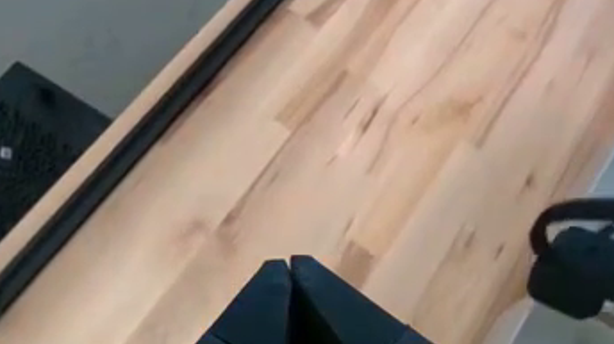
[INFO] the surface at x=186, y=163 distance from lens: 525 mm
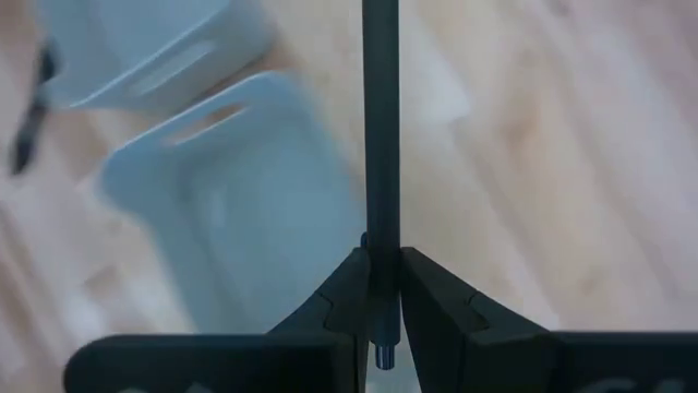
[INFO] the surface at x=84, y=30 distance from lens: 260 mm
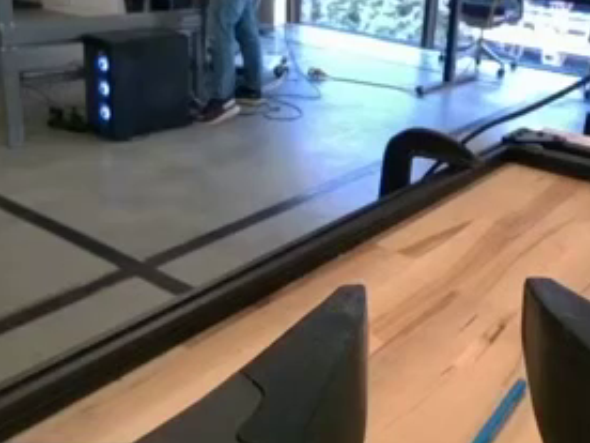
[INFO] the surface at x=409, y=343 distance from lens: 439 mm
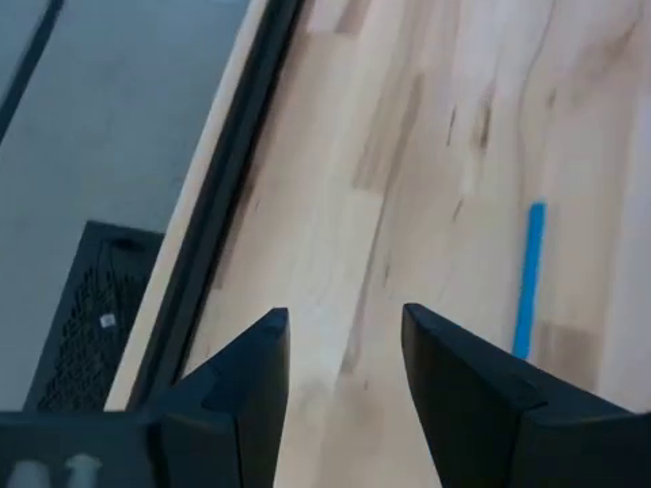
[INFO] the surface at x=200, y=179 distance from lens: 300 mm
